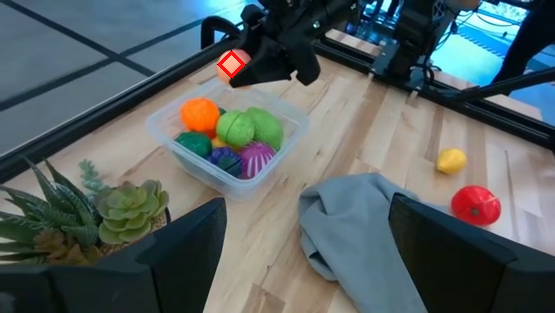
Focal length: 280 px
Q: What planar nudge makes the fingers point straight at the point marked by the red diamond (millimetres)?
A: Left 74 mm, up 46 mm.
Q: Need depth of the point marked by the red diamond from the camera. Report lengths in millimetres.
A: 367 mm.
